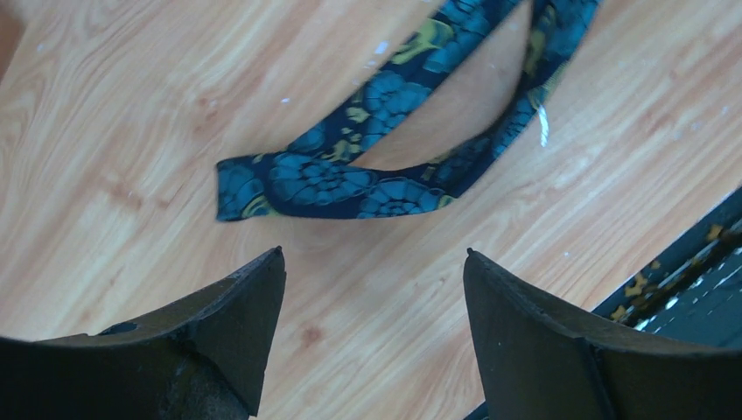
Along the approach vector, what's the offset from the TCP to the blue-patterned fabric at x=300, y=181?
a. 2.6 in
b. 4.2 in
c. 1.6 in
a. 2.6 in
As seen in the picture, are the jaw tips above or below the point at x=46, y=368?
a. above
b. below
a. above
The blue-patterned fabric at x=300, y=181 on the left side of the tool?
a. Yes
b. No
a. Yes
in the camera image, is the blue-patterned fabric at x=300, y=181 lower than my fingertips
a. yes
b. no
b. no
